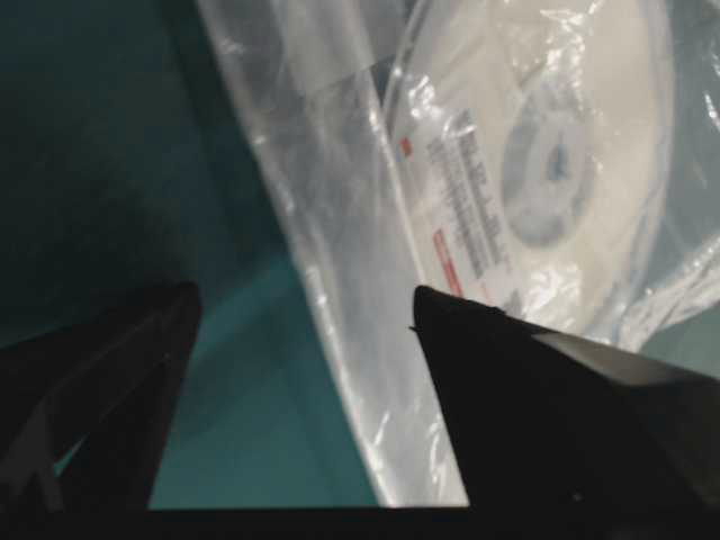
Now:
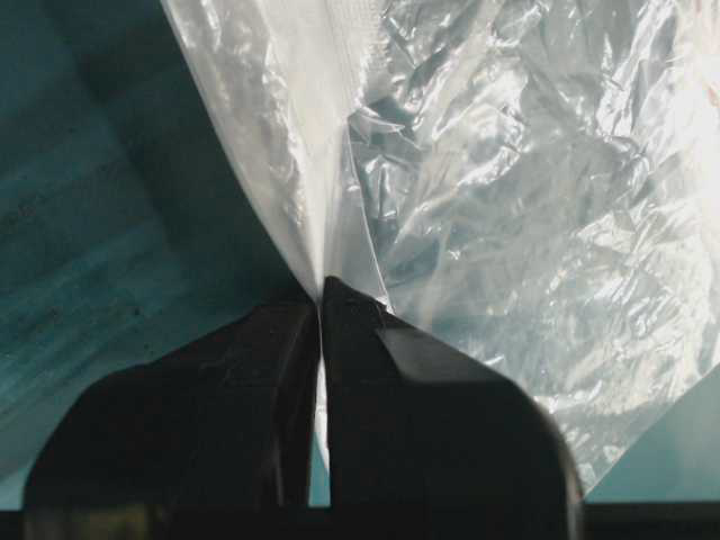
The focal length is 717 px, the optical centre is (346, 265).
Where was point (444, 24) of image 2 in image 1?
out of view
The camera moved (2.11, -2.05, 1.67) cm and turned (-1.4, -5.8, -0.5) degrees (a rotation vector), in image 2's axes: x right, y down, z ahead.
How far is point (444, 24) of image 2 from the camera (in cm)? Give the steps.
Match in image 1: out of view, so can't triangulate
Estimated depth ≈ 16.5 cm
